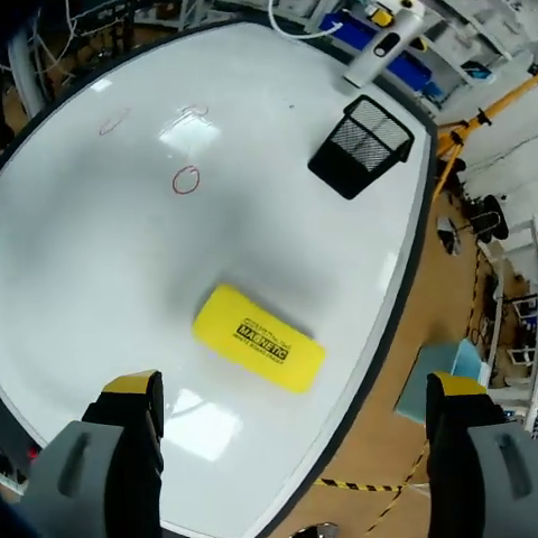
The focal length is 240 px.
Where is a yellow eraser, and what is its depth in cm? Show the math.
Position in the image: (233, 325)
Opposite edges: (243, 366), (275, 318)
Size in the image = √((275 − 243)² + (366 − 318)²) = 58 px
Real size ≈ 4.6 cm
Distance from the camera = focal length × real size / size in the image = 240 × 4.6 / 58 = 19.0 cm
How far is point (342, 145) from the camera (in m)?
0.218
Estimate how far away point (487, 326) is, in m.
1.712
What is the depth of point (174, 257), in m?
0.192
